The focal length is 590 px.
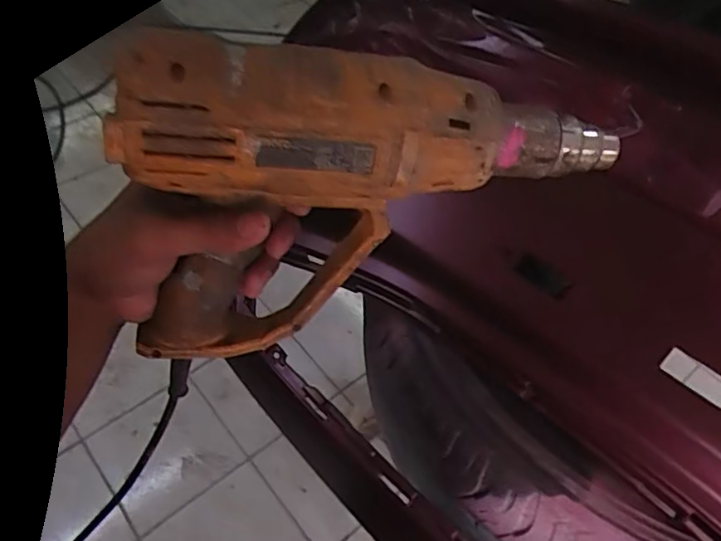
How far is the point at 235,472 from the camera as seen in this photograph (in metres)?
1.538

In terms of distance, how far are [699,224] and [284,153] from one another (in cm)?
43.5

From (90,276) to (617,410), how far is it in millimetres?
394

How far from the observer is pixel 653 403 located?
0.458 meters

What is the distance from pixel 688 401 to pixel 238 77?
1.317 ft

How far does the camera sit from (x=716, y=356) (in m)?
0.569

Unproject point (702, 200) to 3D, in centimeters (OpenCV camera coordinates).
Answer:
(30.6, -6.3, 52.9)

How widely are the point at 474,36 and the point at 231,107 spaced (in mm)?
492

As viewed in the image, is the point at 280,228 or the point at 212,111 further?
the point at 280,228

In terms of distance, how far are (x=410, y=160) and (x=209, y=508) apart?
1.431 metres

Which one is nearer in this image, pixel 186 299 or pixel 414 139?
pixel 414 139

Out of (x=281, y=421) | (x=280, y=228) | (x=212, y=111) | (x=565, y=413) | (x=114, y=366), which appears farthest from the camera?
(x=114, y=366)

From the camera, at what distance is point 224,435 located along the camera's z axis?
1.584 metres

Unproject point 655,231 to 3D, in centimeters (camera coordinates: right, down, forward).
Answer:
(27.7, -3.7, 55.4)

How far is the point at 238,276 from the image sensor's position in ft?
1.093

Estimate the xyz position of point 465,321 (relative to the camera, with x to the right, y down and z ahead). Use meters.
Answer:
(0.094, 0.046, 0.531)

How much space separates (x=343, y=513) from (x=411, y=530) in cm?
101.9

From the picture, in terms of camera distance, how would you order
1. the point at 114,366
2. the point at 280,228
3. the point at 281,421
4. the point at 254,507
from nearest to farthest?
1. the point at 280,228
2. the point at 281,421
3. the point at 254,507
4. the point at 114,366

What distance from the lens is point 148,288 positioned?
32.2 cm

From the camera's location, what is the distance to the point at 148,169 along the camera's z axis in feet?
0.872

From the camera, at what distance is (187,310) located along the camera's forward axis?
338mm

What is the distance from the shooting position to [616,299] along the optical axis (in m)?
0.590

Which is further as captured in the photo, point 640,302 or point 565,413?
point 640,302
